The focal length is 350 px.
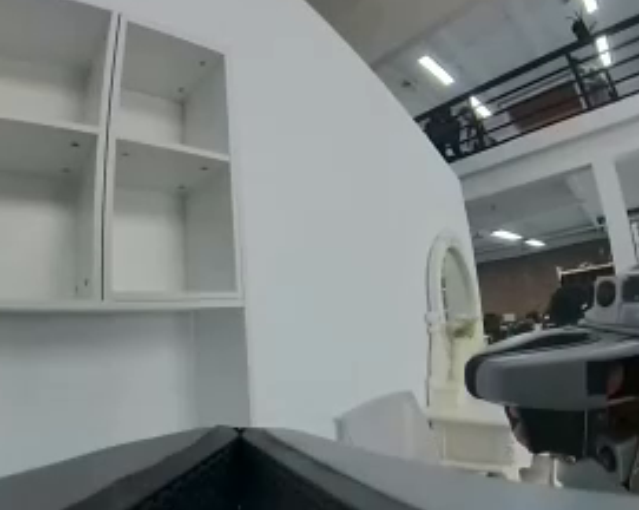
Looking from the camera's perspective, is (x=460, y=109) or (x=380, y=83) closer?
(x=380, y=83)

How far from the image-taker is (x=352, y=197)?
149.4cm

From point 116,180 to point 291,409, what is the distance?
843 mm

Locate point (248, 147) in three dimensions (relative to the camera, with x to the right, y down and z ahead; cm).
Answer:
(-22.4, -35.5, 111.8)

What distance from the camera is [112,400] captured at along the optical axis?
697mm

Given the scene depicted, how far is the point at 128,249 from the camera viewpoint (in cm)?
78.3

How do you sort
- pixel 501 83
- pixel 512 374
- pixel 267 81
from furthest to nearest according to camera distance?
pixel 501 83, pixel 267 81, pixel 512 374

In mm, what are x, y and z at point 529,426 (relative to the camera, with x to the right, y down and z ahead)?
(141, 110, 214)

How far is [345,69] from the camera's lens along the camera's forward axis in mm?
1719

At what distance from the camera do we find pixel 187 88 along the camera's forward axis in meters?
0.902

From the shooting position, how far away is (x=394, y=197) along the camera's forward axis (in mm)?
1775

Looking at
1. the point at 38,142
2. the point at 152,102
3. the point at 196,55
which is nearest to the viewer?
the point at 38,142

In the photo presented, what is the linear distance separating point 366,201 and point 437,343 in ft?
2.607

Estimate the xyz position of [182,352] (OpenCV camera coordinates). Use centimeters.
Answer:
(-34.4, 25.7, 84.9)

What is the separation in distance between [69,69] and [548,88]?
4.944 m

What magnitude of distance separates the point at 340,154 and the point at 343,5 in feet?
16.087

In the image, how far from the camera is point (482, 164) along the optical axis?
4.263 meters

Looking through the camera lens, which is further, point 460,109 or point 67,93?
point 460,109

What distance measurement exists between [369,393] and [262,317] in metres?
0.602

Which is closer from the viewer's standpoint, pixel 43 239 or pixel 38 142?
pixel 38 142

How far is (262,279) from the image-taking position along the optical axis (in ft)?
3.505

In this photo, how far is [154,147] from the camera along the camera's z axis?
63.8cm

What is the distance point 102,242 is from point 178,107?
0.600 meters
